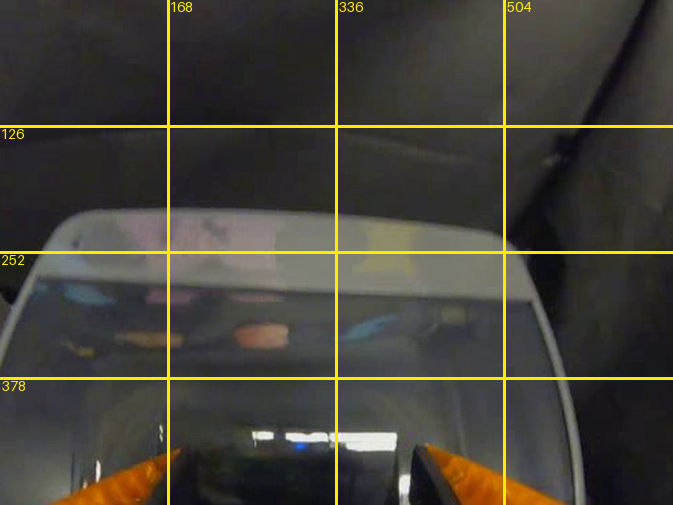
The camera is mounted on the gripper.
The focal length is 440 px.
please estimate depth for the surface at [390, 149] 22.3 in.
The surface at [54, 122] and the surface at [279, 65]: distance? 11.8 in.
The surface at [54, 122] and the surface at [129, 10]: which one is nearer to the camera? The surface at [129, 10].
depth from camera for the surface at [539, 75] 19.7 in.
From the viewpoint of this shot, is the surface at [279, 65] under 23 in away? Yes.
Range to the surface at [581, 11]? 16.7 in.
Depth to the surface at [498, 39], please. 18.2 in.
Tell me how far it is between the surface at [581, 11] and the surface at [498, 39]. 5.9 in.
